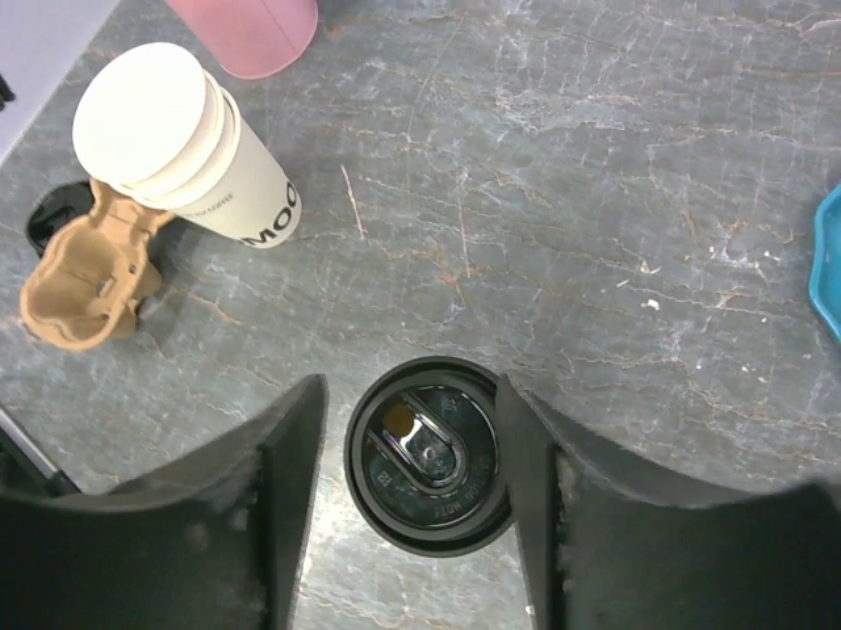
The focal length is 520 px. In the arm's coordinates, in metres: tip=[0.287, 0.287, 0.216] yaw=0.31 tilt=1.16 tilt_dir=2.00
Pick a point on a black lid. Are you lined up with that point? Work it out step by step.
Black lid: pixel (422, 452)
Where the gripper would land if it went straight down: (460, 413)
Error right in the picture ≈ -0.018 m
Error up in the picture ≈ -0.015 m
Picture right, in the arm's axes = (cos(yaw), sin(yaw)) = (cos(0.31), sin(0.31)) = (0.952, 0.305)
Picture up, in the arm's axes = (-sin(yaw), cos(yaw)) = (-0.305, 0.952)
Move = error right × picture right + error up × picture up = -0.018 × (0.952, 0.305) + (-0.015) × (-0.305, 0.952) = (-0.013, -0.020) m
Target = tip + move = (0.287, 0.287) + (-0.013, -0.020) = (0.274, 0.267) m
Distance to move = √((-0.013)² + (-0.020)²) = 0.024 m
Lined up (within 0.02 m)? 0.024 ≥ 0.02, so no
